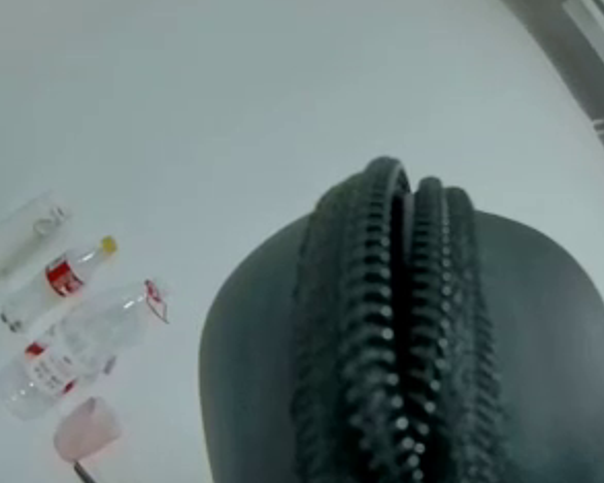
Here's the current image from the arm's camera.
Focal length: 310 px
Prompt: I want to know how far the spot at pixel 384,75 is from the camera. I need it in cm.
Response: 84

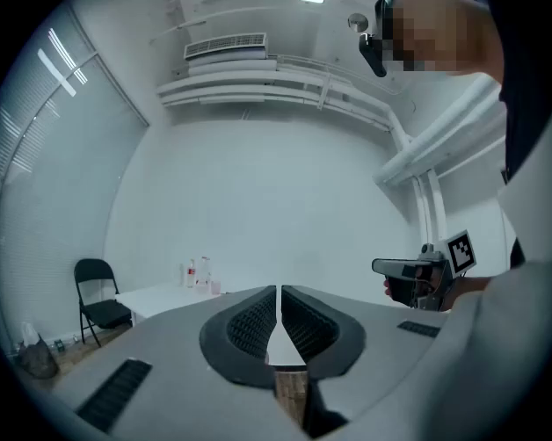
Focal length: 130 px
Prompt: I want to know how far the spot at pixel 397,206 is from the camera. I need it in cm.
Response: 125

